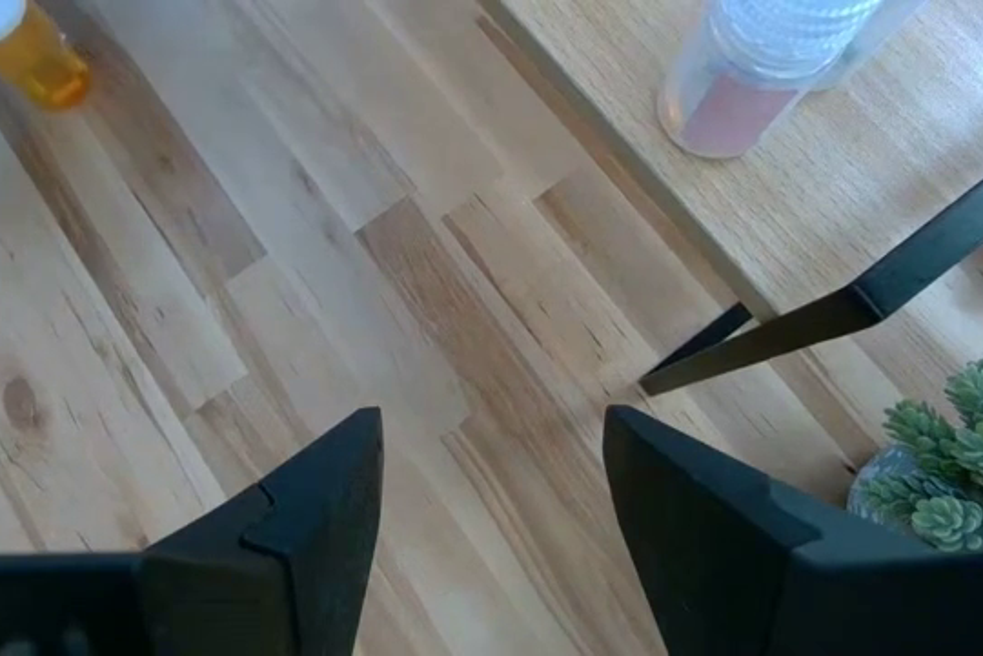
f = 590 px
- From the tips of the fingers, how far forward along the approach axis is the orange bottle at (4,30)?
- around 21.7 cm
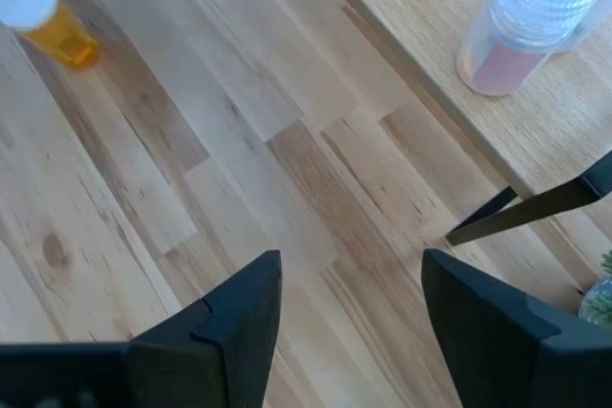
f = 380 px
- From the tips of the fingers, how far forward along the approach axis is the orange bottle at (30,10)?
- around 22.4 cm
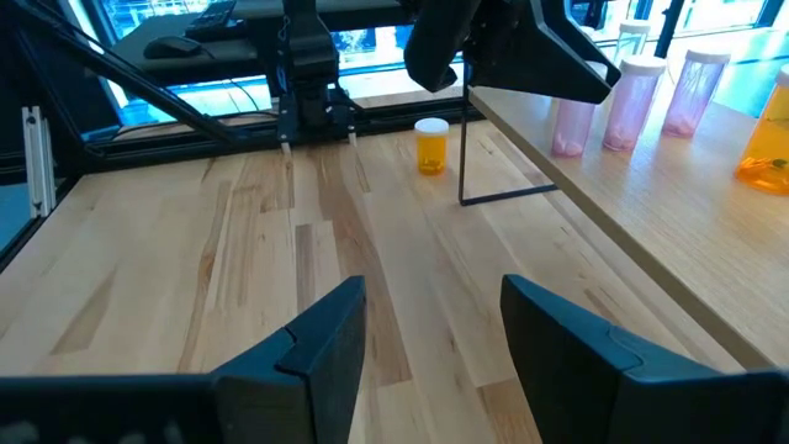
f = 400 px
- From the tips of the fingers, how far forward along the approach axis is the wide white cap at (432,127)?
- around 44.1 cm
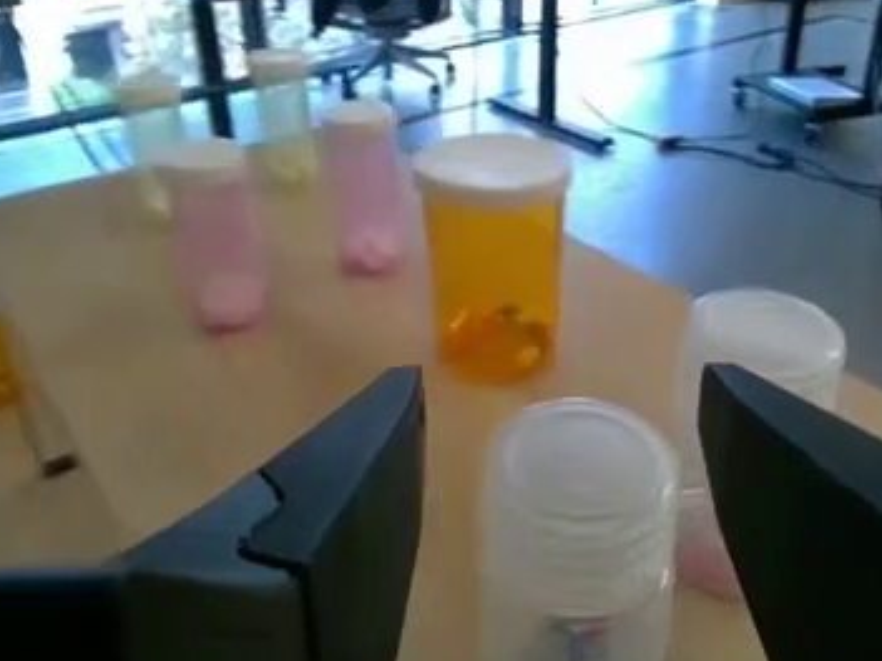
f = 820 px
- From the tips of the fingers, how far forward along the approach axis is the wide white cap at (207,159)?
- around 14.9 cm
